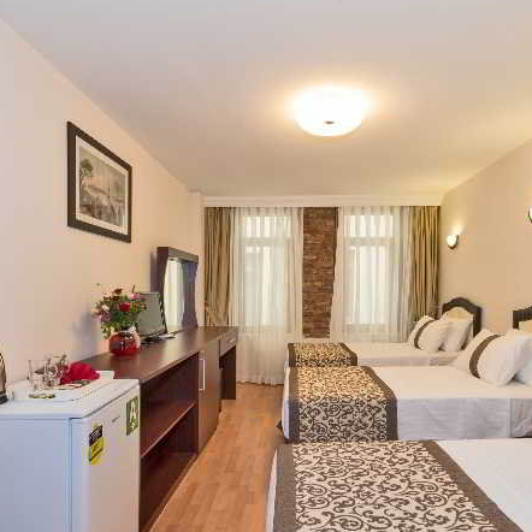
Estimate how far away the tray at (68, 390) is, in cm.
171.0
